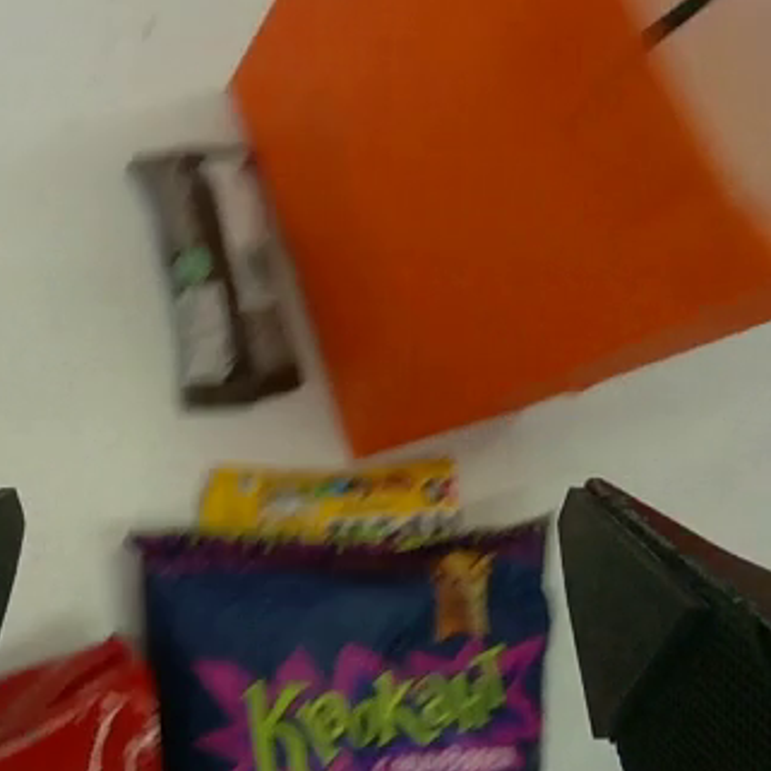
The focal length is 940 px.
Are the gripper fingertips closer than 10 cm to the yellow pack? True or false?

False

